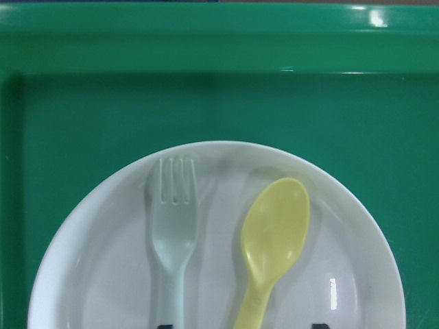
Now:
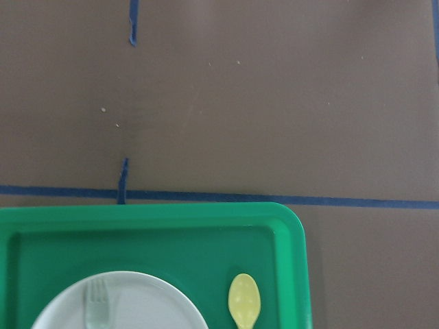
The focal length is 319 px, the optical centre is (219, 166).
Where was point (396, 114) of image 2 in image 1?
out of view
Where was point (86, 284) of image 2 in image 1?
[151, 170]
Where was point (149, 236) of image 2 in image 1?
[262, 88]
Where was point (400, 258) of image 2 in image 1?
out of view
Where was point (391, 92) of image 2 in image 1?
out of view
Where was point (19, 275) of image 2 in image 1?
[26, 153]
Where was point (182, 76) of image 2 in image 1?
out of view
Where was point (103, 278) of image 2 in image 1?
[184, 158]
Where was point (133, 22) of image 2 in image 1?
out of view
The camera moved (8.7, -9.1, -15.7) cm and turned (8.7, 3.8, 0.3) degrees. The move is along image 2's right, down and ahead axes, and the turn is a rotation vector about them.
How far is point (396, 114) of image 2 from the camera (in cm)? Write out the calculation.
Match in image 1: out of view, so can't triangulate
Depth by eye ≈ 39.9 cm
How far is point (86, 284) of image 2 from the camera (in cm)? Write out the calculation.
Match in image 1: (151, 170)
Lens distortion: small
Corrected for the turn = (151, 170) rotated by (-8.7, -3.8, -0.3) degrees = (128, 220)
Disparity in y = 220 − 284 = -64 px
Pixels from centre = 220 − 166 = 54 px
Depth = (focal length × move down − pixels from centre × move ahead) / disparity = (319 × (-9.1) − 54 × (-15.7)) / (-64) = (-2902.9 − (-847.8)) / (-64) = -2055.1 / (-64) = 32.1 cm
